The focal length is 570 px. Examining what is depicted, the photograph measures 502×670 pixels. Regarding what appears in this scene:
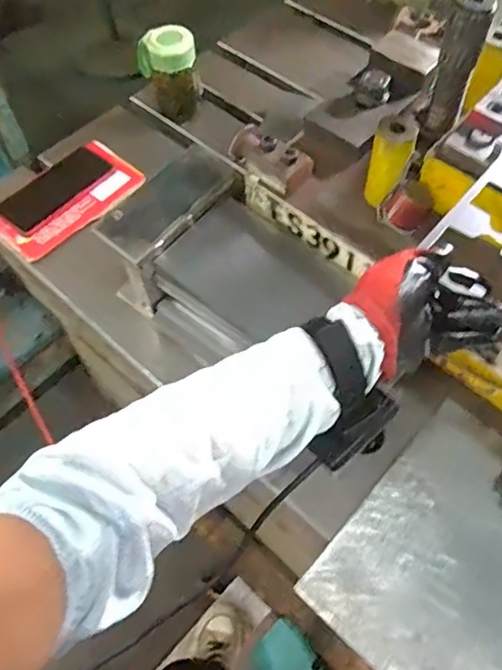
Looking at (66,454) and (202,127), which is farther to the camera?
(202,127)

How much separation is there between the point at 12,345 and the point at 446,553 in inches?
52.72

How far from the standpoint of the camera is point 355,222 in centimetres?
62.7

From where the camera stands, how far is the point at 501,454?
608 mm

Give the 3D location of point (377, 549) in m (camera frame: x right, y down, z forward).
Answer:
(0.123, 0.206, 0.559)

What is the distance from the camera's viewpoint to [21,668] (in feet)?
0.83

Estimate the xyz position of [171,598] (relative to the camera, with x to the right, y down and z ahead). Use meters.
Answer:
(-0.171, 0.570, 1.286)

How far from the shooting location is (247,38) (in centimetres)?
99.6

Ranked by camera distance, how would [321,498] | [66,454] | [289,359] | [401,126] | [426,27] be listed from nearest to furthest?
[66,454]
[289,359]
[401,126]
[321,498]
[426,27]

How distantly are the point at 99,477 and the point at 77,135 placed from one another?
718mm

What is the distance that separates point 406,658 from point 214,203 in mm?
487

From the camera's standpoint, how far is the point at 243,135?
2.042ft

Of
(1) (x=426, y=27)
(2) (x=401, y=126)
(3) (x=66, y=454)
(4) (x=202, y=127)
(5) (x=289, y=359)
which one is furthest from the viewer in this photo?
(4) (x=202, y=127)

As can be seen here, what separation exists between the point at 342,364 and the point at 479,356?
0.768 ft

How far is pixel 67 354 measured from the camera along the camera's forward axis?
1.67 metres

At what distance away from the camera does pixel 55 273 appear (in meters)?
0.77

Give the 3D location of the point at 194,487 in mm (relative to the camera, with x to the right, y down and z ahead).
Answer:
(-32, 87, 333)

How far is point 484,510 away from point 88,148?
69.8 cm

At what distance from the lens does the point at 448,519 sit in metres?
0.58

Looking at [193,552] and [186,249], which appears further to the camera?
[193,552]

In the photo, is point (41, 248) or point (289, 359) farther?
point (41, 248)

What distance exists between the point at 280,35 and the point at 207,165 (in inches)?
20.12

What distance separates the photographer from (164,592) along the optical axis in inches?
51.74
